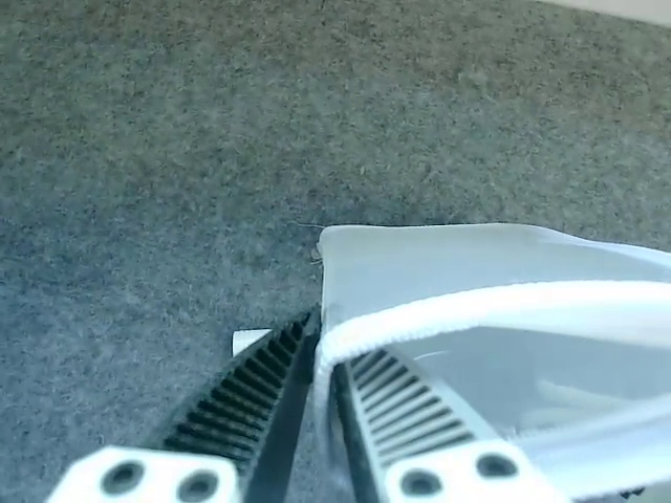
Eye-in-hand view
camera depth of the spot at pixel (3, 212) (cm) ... 26.3
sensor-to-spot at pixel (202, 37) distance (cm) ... 32.0
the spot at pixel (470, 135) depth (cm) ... 32.8
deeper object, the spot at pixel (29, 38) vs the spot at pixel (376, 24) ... spot at pixel (376, 24)
